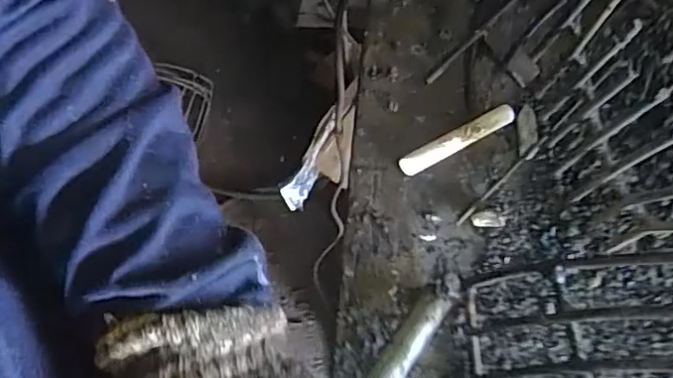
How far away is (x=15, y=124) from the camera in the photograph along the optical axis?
239 millimetres

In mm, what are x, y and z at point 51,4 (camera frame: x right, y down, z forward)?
(-114, -74, 237)

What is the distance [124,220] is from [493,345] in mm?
210

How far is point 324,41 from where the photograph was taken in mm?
1309

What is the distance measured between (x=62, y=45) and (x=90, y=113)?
1.16 inches

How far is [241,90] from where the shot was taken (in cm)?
134.4

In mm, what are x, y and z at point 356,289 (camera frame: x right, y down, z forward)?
(12, 57, 335)

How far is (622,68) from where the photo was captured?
38.2 centimetres

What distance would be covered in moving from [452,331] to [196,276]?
16.1 centimetres

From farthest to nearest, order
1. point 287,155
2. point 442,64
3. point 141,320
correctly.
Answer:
point 287,155
point 442,64
point 141,320

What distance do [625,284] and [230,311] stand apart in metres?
0.23

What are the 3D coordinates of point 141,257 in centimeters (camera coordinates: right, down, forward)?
(-7.7, 2.7, 23.4)

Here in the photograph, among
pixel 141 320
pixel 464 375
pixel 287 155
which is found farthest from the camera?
pixel 287 155

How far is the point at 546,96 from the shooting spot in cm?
37.1

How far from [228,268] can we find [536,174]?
20.8cm

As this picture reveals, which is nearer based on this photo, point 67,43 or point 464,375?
point 67,43

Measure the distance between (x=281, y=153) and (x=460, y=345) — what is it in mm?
993

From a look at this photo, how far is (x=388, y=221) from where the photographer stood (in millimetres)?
347

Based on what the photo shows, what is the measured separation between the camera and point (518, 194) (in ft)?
1.18

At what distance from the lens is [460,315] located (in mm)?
333

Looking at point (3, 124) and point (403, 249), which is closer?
point (3, 124)

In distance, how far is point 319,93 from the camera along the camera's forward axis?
4.273 ft
